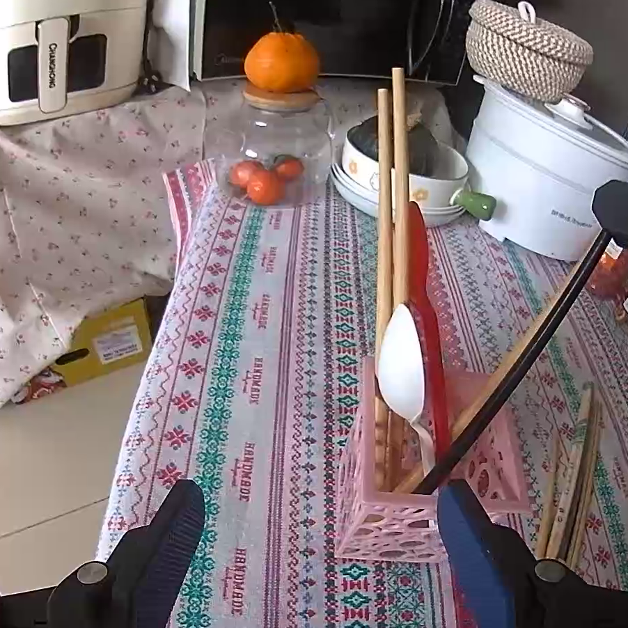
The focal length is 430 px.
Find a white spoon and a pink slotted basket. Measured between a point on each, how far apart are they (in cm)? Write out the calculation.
White spoon: pixel (399, 373), depth ≈ 17.4 cm
Pink slotted basket: pixel (380, 523), depth ≈ 19.4 cm
Difference in the image plane ≈ 7.2 cm
Depth difference = 19.4 − 17.4 = 2.0 cm
Distance = √(difference in the image plane² + depth difference²) = √(7.2² + 2.0²) = 7.5 cm
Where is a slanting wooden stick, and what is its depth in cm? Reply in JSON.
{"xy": [388, 222], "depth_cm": 17.3}
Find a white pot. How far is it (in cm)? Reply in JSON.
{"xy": [543, 159], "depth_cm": 39.2}
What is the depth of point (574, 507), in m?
0.276
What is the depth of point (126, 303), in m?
0.589
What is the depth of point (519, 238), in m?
0.480
